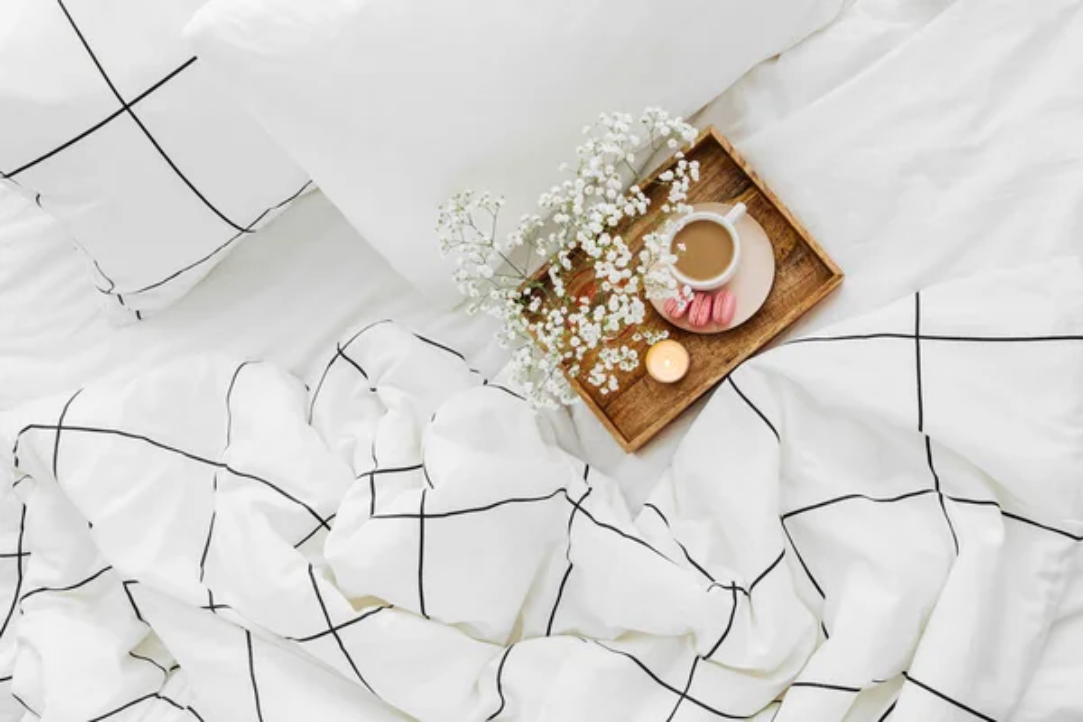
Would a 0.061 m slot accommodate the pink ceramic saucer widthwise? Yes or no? no
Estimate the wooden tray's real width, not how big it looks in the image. 0.23 m
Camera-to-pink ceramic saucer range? 1.66 m
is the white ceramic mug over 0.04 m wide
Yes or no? yes
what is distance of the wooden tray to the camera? 1.66 m
